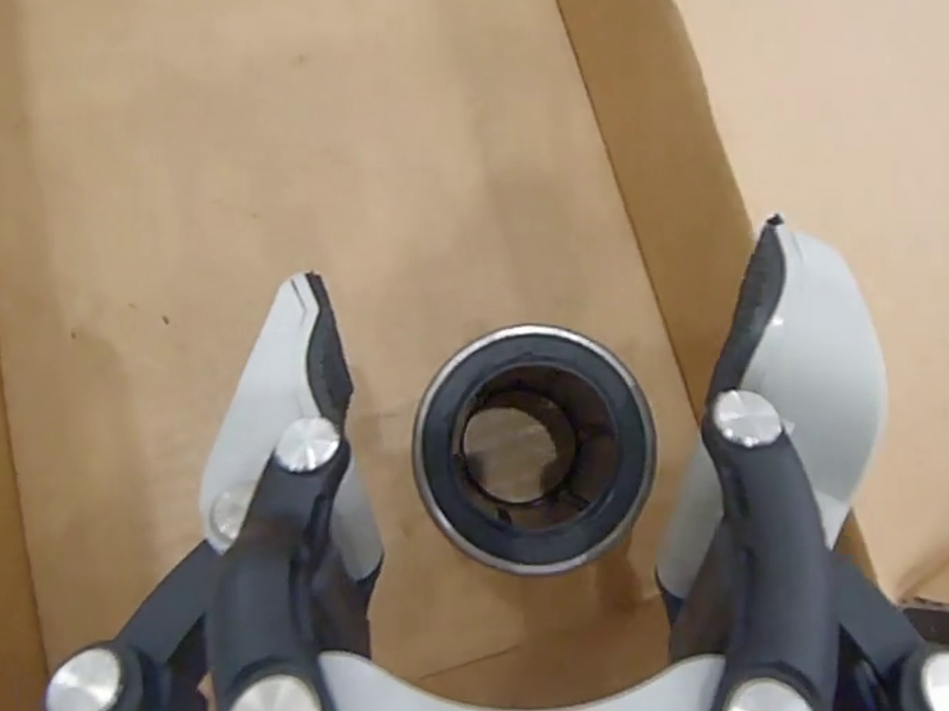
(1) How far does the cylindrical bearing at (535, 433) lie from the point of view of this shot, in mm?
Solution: approximately 204mm
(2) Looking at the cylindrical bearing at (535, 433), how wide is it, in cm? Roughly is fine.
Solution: approximately 5cm
